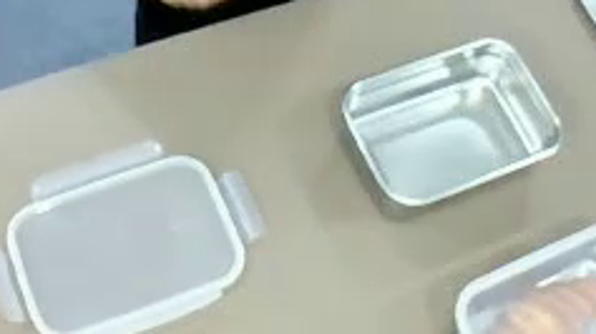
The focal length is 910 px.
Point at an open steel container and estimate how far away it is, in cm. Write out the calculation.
Position in the image: (453, 124)
Edge pixels: (428, 59), (476, 186)
Span in the image = √((476 - 428)² + (186 - 59)²) = 136 px
Actual span ≈ 12.6 cm
Distance from the camera = focal length × actual span / span in the image = 910 × 12.6 / 136 = 84.3 cm
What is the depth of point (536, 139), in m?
0.833
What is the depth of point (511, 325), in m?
0.768
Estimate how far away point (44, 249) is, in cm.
75.8
